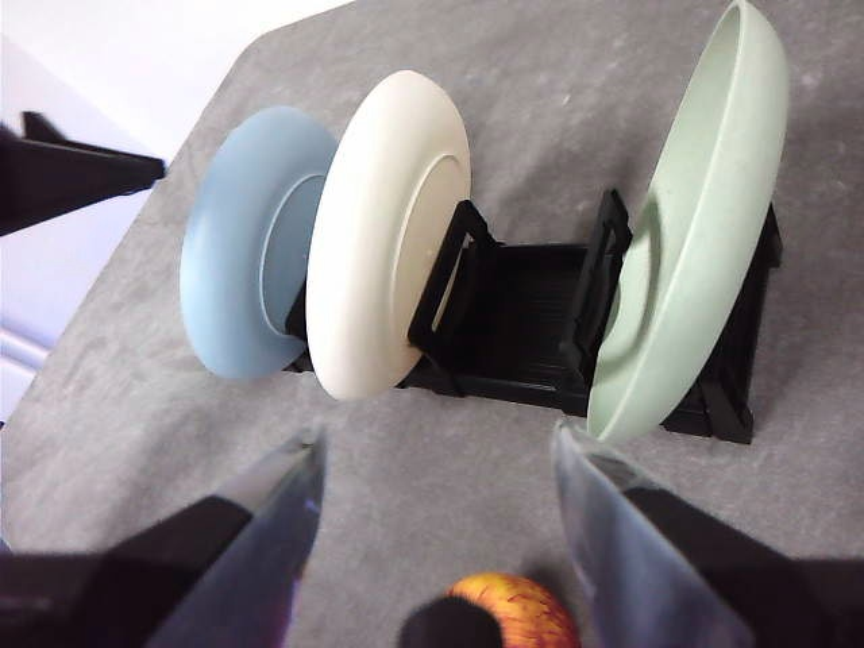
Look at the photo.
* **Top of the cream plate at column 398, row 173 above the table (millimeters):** 188
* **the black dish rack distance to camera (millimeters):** 428
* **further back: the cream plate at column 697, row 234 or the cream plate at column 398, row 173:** cream plate at column 398, row 173
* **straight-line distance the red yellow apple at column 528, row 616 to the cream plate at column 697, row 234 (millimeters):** 179
